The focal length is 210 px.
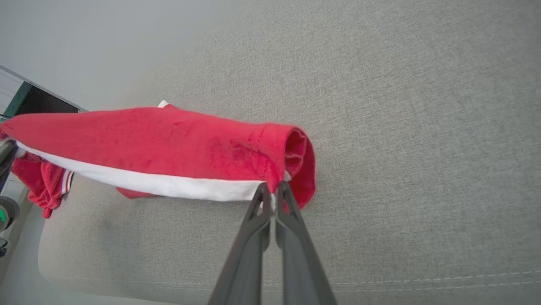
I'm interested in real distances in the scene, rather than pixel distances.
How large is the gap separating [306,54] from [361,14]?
6.8 cm

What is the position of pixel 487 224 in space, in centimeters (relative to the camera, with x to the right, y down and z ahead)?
(12.5, 4.2, 11.2)

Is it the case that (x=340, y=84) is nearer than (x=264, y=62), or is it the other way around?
(x=340, y=84)

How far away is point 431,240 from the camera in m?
0.12

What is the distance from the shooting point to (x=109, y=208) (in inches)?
12.60

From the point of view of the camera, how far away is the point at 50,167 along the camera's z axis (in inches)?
15.73

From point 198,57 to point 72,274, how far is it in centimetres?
43.1

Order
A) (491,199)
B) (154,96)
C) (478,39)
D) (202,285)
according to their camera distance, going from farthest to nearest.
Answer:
1. (154,96)
2. (202,285)
3. (478,39)
4. (491,199)

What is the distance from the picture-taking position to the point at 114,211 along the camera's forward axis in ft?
1.02

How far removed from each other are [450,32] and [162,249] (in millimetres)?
350

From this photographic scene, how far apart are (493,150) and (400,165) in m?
0.05

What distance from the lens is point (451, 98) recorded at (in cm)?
14.2

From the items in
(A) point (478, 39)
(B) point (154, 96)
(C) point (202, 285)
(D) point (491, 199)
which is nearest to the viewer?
(D) point (491, 199)

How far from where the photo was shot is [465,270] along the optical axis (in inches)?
4.37

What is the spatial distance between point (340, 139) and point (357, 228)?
68 millimetres

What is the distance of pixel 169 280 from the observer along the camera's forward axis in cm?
22.1

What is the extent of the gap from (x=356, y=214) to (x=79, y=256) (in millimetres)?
449

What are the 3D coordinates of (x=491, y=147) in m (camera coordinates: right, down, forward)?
(0.137, -0.002, 0.121)

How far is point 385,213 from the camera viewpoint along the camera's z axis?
0.452 feet

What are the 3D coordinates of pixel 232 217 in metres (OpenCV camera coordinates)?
(-0.035, 0.063, 0.199)

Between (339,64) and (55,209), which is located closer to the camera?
(339,64)

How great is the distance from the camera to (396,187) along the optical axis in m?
0.14
